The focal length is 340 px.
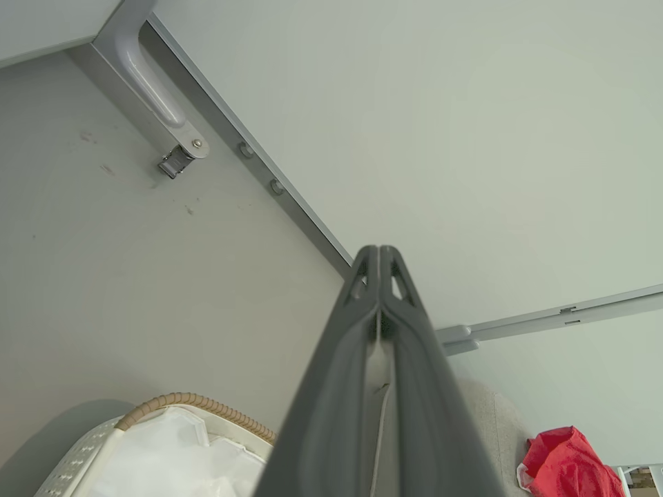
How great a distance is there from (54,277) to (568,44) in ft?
2.460

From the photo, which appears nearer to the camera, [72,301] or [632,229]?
[72,301]

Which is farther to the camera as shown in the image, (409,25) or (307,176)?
(307,176)

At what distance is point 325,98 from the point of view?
1.921 ft

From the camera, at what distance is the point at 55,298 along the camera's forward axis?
437mm

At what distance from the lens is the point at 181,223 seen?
0.599 metres

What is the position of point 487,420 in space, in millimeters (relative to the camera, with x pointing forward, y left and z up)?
(568, -275, -305)

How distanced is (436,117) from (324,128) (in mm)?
205

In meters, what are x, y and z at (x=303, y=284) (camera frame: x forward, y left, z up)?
(0.792, 0.061, -0.082)

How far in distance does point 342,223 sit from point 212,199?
275mm

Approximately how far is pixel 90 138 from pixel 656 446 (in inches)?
72.80

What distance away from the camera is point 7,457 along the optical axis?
359 mm

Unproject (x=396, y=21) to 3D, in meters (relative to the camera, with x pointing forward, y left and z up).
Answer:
(0.474, -0.097, 0.338)

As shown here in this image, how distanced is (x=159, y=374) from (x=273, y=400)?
214mm

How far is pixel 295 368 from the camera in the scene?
693 millimetres

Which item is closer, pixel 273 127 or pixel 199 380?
pixel 199 380

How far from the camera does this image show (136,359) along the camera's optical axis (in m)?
0.485

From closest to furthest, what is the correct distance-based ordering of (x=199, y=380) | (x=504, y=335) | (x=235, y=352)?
(x=199, y=380), (x=235, y=352), (x=504, y=335)

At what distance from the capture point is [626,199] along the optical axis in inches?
21.13

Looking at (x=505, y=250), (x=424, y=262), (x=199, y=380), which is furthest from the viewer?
(x=424, y=262)

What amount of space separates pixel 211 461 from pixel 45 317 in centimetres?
26.6

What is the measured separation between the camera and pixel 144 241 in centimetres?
54.2

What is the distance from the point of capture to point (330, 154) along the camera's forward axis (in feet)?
2.161
